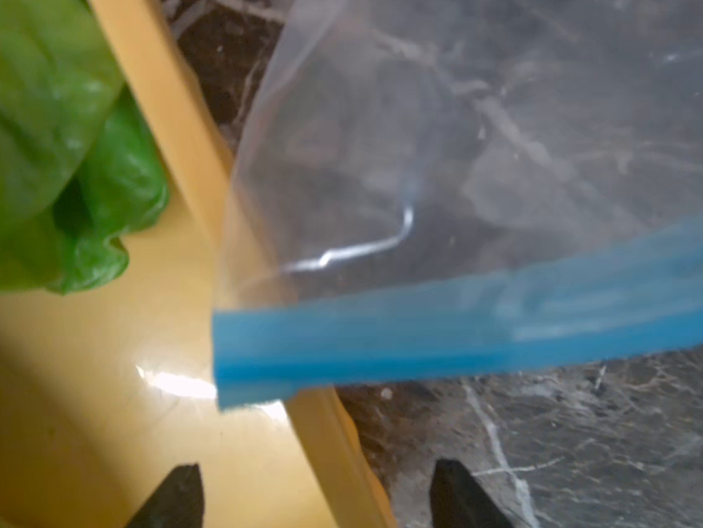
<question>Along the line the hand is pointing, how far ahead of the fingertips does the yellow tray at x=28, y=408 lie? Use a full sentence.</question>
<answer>The along-axis distance from the fingertips to the yellow tray at x=28, y=408 works out to 0.048 meters.</answer>
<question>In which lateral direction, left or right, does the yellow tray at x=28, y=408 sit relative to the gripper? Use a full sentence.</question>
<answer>To line up with the yellow tray at x=28, y=408, the gripper must shift left.</answer>
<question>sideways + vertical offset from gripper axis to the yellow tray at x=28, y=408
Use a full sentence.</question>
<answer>The sideways and vertical offset from the gripper's axis to the yellow tray at x=28, y=408 is 0.107 meters left and 0.029 meters down.</answer>
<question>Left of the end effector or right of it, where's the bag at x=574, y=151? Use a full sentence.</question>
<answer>Relative to the gripper, the bag at x=574, y=151 is on the right.</answer>
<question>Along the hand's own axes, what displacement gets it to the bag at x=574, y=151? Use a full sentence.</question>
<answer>Using the gripper's own axes, the move from the fingertips to the bag at x=574, y=151 is 0.078 meters right, 0.057 meters up and 0.064 meters forward.</answer>
